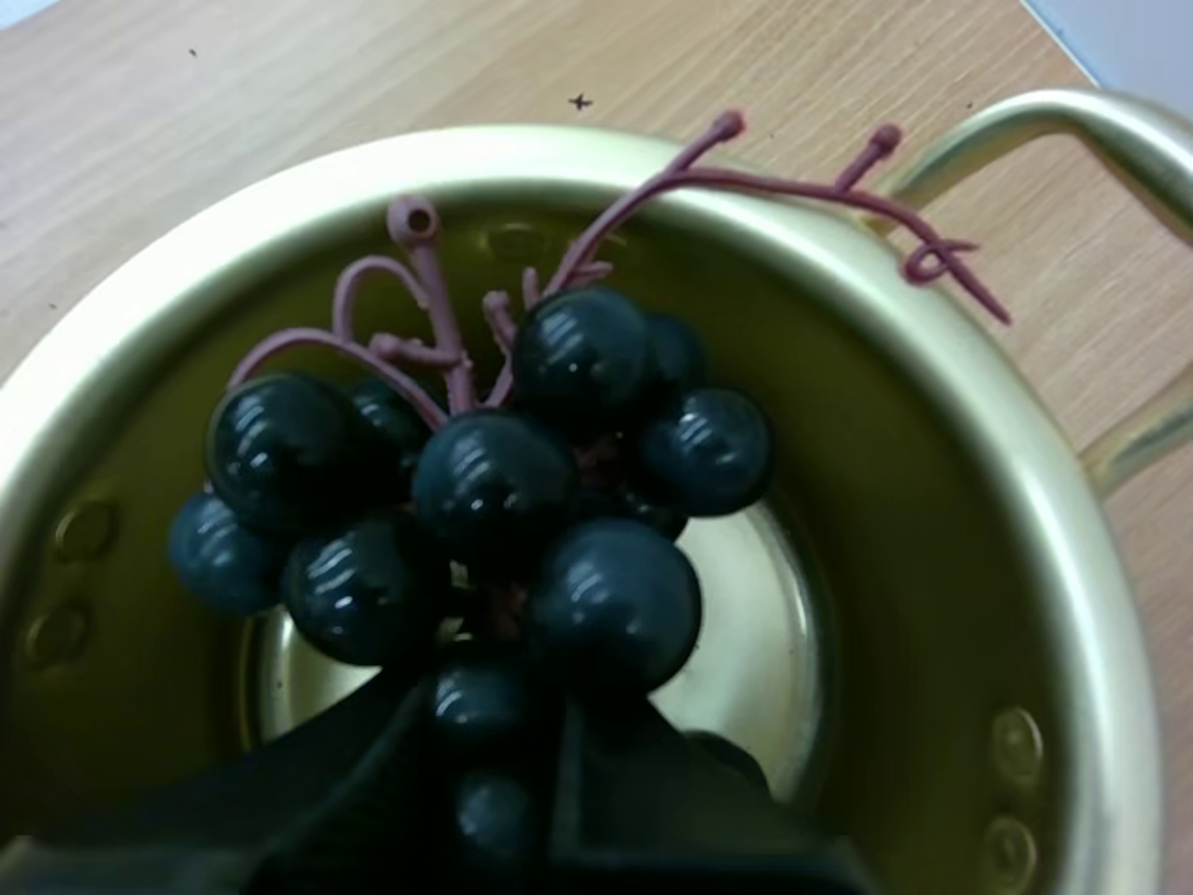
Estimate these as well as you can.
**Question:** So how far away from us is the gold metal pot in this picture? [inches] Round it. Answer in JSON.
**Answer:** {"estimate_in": 5}

